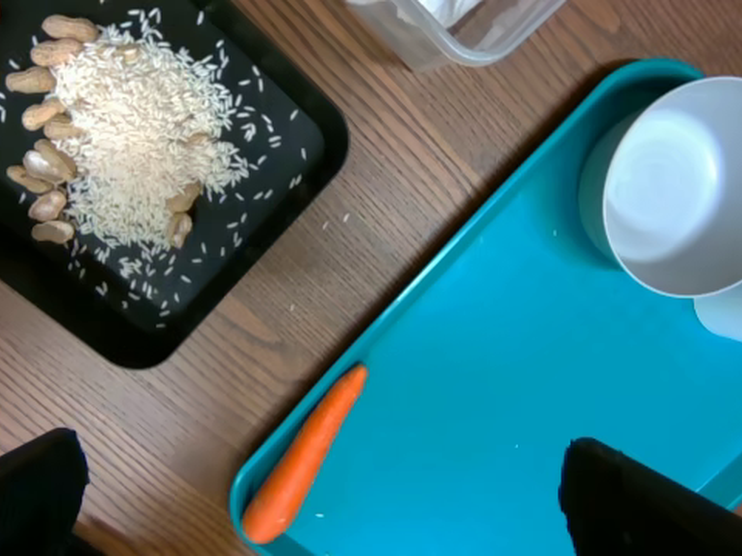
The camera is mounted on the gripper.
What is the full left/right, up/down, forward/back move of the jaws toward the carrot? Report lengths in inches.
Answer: left 1.3in; down 7.9in; forward 6.0in
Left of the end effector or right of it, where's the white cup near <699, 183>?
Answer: right
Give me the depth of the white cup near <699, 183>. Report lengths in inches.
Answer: 12.4in
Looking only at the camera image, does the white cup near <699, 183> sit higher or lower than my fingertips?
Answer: higher
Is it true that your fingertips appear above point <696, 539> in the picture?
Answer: yes
